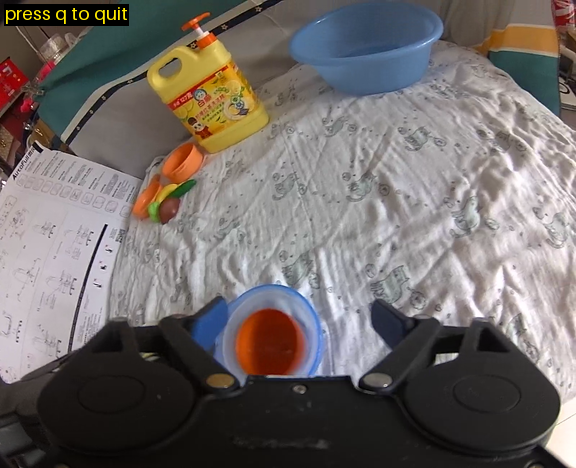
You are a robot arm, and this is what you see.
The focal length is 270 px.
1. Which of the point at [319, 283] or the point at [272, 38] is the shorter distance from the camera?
the point at [319, 283]
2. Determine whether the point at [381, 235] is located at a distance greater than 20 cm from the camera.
yes
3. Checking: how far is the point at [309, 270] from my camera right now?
28 cm
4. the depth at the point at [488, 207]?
22 cm
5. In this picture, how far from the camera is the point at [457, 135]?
28 cm
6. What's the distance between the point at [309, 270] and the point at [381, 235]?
8 cm
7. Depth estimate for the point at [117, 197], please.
64 cm
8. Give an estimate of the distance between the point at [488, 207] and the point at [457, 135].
12 cm
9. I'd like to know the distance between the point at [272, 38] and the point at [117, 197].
59 cm
